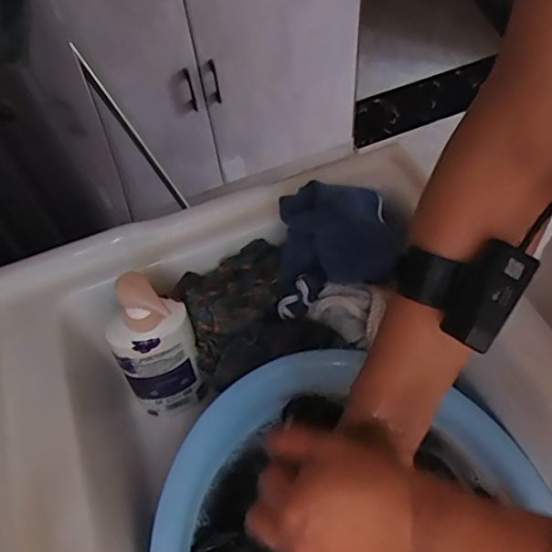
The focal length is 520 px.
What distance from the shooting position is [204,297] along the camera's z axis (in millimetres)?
529

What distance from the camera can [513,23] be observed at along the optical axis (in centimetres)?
30.8

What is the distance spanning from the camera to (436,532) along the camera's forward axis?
0.30m

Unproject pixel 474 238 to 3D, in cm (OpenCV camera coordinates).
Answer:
(13.7, -2.5, 36.1)

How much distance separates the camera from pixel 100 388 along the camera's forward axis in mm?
601

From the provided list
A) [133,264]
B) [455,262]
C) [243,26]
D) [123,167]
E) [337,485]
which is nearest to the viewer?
[337,485]

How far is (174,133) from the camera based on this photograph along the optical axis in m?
1.39

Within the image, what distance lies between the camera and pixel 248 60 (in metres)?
1.27

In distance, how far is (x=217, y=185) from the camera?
1.57m

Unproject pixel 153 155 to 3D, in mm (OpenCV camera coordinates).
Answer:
(-323, -316, 1378)

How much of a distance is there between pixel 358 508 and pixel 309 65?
4.146ft

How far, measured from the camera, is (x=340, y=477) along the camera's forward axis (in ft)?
1.06

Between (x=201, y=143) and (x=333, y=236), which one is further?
(x=201, y=143)

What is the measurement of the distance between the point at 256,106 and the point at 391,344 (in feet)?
3.78

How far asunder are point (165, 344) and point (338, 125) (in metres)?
1.27

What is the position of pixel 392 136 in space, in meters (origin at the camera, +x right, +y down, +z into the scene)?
(0.400, -0.479, 1.801)

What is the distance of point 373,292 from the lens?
1.730 ft

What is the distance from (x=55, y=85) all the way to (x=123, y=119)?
21.6 cm

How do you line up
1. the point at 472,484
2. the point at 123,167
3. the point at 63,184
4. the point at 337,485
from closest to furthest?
1. the point at 337,485
2. the point at 472,484
3. the point at 63,184
4. the point at 123,167

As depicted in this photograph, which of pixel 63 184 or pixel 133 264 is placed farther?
pixel 63 184

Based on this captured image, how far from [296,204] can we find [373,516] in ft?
1.00

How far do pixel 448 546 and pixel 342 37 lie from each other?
1.31 meters

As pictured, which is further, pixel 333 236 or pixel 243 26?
pixel 243 26
